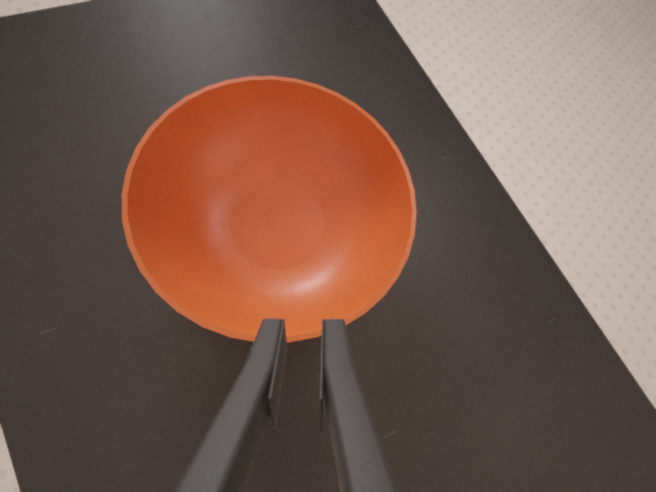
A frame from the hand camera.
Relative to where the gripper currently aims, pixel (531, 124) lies 0.222 meters to the right and 0.040 meters up.
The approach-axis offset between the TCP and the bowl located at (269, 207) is 0.140 meters.
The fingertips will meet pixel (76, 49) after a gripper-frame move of 0.203 meters to the left, 0.106 meters up and 0.221 meters forward.
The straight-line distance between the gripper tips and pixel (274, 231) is 0.132 meters.
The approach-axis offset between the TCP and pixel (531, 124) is 0.261 meters.
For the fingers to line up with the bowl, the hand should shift 0.037 meters to the left.
